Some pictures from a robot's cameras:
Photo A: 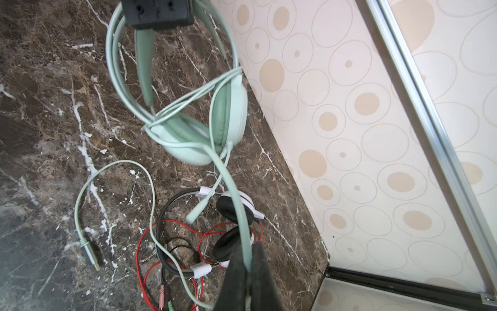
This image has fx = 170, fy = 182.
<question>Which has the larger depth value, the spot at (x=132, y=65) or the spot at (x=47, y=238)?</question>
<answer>spot at (x=132, y=65)</answer>
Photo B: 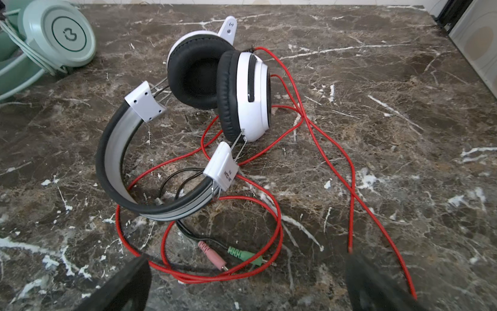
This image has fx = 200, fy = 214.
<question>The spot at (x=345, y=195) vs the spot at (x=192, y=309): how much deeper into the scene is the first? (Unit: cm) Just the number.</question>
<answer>4.7</answer>
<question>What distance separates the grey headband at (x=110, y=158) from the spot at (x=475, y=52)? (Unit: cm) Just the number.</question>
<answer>67.6</answer>
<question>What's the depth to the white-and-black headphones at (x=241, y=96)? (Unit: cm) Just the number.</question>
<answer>20.0</answer>
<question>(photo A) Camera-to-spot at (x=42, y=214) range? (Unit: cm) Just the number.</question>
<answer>27.5</answer>
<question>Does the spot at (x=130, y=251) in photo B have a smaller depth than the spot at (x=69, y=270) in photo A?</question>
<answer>yes</answer>
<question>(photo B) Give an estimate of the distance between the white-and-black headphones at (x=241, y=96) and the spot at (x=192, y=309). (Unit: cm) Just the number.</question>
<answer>18.9</answer>
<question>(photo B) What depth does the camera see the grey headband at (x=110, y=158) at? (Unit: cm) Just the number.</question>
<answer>24.1</answer>
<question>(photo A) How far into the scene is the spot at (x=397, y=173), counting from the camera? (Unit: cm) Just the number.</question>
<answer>48.3</answer>
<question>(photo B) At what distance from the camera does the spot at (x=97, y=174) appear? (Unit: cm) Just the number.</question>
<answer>21.7</answer>
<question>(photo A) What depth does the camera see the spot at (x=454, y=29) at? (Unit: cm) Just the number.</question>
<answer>34.0</answer>
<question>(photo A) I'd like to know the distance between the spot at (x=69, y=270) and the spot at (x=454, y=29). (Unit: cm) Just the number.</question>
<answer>80.0</answer>
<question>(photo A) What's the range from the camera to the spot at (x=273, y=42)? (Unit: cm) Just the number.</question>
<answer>58.5</answer>
